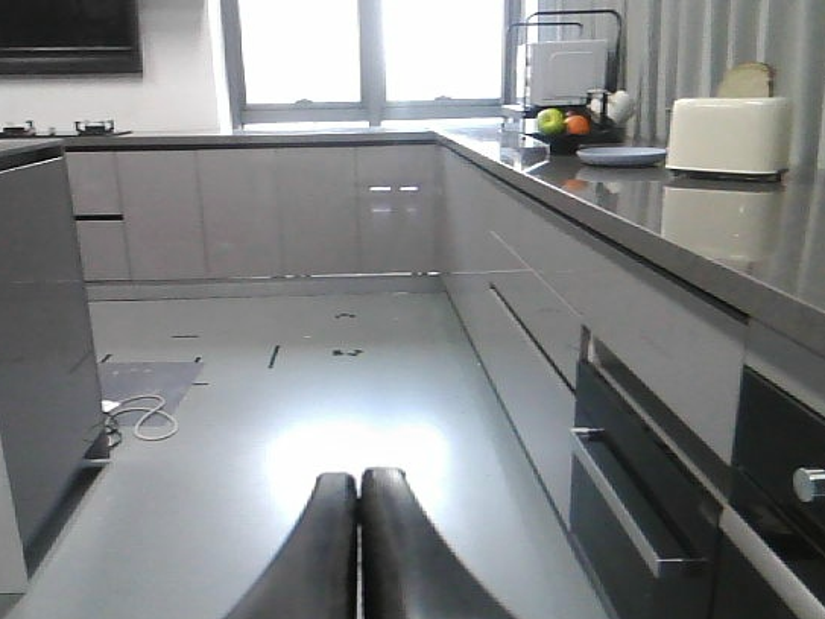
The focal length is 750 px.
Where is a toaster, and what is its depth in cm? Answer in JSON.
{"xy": [736, 137], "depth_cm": 149.8}
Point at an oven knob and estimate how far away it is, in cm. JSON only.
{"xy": [810, 482], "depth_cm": 70.6}
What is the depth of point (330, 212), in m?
3.837
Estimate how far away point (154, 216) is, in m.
3.805
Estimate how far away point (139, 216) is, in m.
3.803
